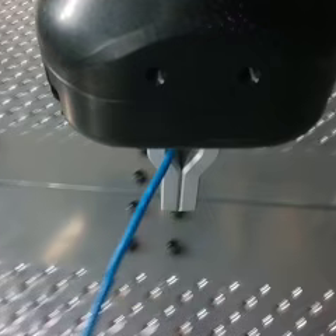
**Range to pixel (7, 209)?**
About 30.6 centimetres

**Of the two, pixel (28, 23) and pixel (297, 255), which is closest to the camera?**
Pixel (297, 255)

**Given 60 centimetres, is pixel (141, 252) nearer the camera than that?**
Yes

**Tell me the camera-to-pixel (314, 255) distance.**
About 29.4 centimetres

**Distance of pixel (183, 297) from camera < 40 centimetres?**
Yes

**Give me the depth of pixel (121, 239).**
About 29.3 centimetres

